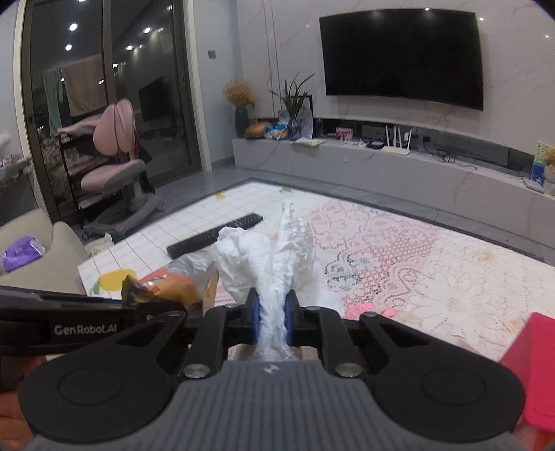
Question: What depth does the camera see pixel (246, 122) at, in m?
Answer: 2.462m

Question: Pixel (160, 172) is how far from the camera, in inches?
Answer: 98.1in

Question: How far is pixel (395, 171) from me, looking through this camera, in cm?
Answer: 154.0cm

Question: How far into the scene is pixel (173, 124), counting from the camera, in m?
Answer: 2.379m

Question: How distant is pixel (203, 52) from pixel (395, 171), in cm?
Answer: 216.2cm

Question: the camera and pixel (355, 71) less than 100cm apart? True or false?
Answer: false

